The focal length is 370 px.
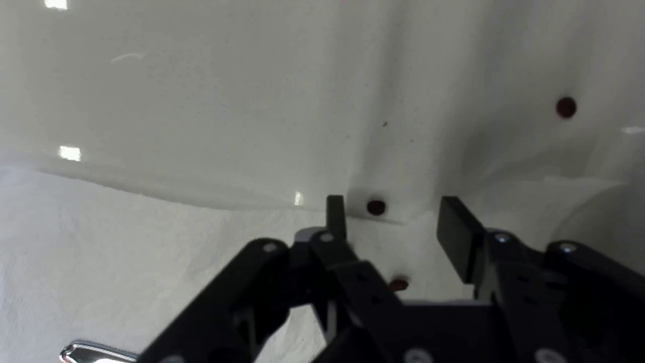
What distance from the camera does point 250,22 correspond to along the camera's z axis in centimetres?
15.2

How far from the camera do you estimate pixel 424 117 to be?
0.554 ft

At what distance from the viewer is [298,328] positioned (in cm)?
20.6

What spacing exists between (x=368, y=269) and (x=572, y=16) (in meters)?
0.144

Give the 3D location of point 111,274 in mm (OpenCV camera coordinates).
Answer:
(-109, 47, 189)

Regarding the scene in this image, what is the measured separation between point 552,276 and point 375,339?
7.3cm

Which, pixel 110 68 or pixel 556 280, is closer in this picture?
pixel 556 280

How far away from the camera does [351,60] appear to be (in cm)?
15.9

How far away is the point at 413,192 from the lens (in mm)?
181

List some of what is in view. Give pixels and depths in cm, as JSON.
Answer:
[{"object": "small dark pellet", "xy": [377, 207], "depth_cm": 18.2}, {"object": "white paper napkin", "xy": [167, 266], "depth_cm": 18.9}]

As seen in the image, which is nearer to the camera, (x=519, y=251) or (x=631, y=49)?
(x=519, y=251)

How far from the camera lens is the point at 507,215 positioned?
0.187m

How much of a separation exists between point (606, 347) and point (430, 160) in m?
0.096

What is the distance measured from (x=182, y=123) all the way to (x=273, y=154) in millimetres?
43

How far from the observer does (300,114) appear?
0.166 m

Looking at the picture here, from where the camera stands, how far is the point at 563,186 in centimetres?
18.2

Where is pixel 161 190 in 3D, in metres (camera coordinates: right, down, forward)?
(-0.077, 0.003, 0.175)

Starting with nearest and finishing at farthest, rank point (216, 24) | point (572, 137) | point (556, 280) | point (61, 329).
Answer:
point (556, 280), point (216, 24), point (572, 137), point (61, 329)
